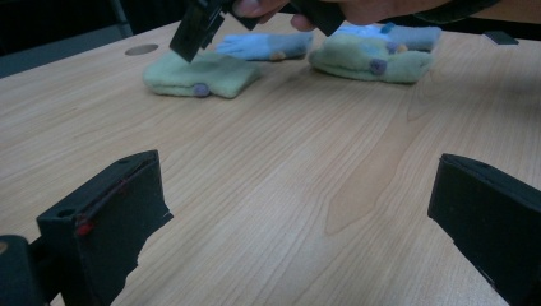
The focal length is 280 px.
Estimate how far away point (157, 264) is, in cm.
14.0
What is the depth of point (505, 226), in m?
0.064
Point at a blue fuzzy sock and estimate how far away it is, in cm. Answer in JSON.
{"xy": [250, 47], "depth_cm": 35.5}
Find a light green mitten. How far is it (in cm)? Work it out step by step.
Location: (218, 74)
Endpoints: (143, 72), (259, 76)
Apparent size = √((259 − 143)² + (76 − 72)²) = 116 px
Real size ≈ 12.0 cm
Distance = focal length × real size / apparent size = 280 × 12.0 / 116 = 29.0 cm
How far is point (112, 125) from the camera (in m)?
0.250
